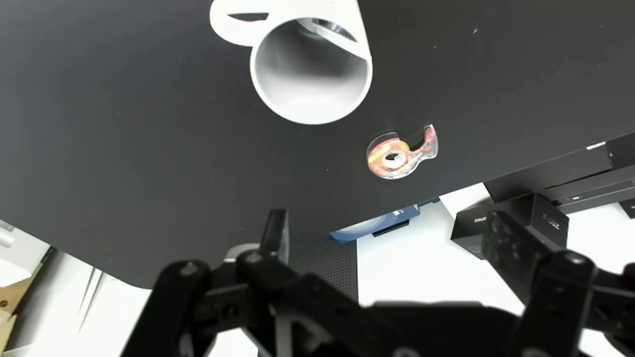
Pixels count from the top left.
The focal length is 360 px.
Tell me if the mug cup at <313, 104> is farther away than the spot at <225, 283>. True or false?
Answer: true
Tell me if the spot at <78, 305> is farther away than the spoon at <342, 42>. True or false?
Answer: true
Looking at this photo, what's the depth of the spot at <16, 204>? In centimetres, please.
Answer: 59.1
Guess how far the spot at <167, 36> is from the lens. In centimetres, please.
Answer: 37.4
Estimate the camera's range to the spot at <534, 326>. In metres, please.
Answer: 0.077
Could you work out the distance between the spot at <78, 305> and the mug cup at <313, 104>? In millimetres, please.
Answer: 1837
